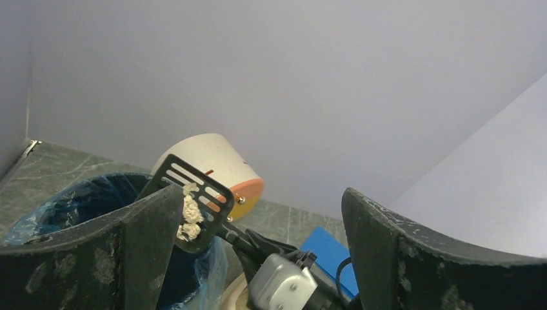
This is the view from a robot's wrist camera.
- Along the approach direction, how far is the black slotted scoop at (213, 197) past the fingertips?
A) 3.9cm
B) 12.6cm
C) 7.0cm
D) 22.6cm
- B
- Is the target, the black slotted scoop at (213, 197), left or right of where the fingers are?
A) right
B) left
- B
